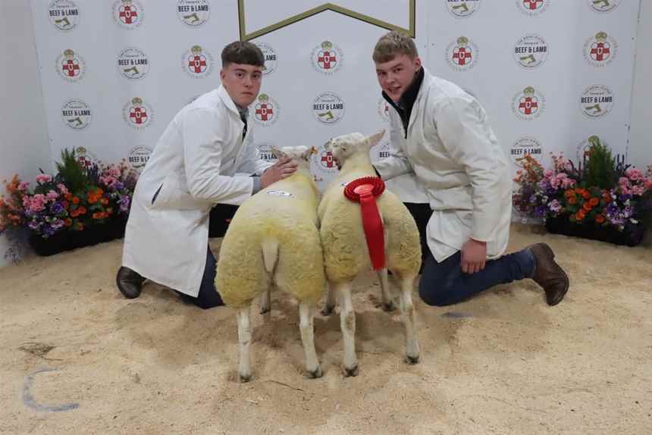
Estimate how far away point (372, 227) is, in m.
2.104
